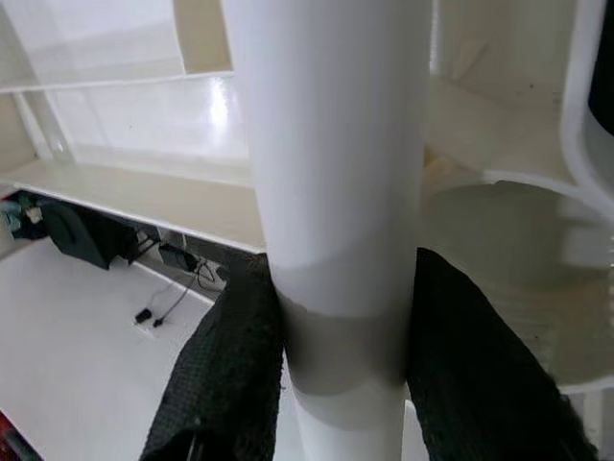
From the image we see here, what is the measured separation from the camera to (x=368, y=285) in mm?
68

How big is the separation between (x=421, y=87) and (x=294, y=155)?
0.073 ft

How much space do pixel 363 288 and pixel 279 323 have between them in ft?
0.073

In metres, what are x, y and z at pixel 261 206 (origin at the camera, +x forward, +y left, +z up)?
(0.071, 0.009, 0.004)

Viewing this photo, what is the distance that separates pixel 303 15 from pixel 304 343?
58 millimetres

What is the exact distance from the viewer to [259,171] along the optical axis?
6.7 cm

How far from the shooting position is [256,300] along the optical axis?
7.4 cm

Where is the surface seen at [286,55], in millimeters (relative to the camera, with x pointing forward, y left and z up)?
(55, 3, 25)

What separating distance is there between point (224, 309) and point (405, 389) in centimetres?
4.8

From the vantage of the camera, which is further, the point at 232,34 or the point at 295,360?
the point at 295,360

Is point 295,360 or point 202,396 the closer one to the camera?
point 202,396

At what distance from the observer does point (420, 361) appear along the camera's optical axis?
72mm

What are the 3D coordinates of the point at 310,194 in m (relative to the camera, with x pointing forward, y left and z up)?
(0.062, 0.000, 0.005)

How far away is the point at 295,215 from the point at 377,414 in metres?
0.053

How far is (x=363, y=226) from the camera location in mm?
63

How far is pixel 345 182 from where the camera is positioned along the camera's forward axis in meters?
0.060

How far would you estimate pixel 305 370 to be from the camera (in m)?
0.083

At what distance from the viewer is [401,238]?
67 millimetres

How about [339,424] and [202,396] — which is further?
[339,424]

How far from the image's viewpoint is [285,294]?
7.5 cm
